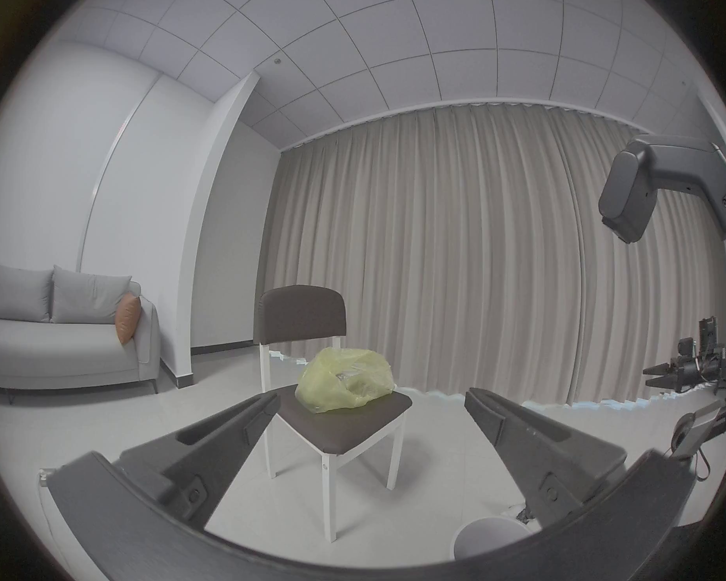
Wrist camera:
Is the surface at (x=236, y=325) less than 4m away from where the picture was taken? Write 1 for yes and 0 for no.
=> 1
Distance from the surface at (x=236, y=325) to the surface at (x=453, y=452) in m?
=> Around 2.57m
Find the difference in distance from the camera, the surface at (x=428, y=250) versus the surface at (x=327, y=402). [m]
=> Around 1.20m
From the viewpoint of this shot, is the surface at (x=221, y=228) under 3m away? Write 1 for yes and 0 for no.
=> 1
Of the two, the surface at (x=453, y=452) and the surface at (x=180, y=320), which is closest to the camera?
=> The surface at (x=453, y=452)
